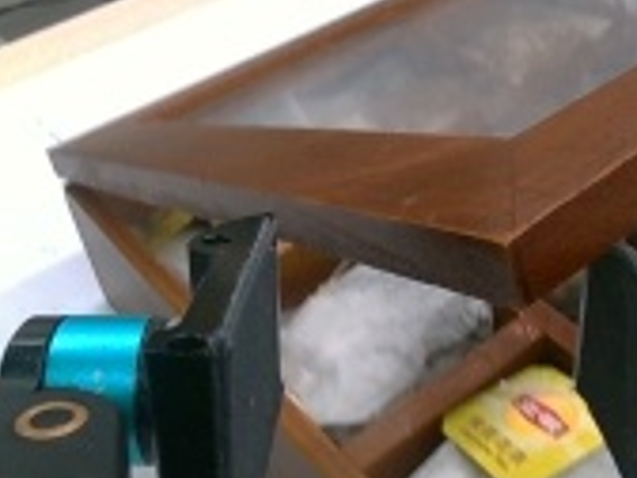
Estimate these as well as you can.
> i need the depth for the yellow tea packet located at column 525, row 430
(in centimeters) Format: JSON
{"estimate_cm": 17}
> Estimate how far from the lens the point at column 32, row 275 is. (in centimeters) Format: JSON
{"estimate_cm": 30}
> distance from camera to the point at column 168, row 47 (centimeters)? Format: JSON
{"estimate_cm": 41}
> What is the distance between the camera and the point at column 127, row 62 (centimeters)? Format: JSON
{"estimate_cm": 40}
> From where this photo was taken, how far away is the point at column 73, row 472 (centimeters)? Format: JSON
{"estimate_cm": 6}
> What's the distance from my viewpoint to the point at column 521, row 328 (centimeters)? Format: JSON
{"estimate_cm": 20}
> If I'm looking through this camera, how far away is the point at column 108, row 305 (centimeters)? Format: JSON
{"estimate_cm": 28}
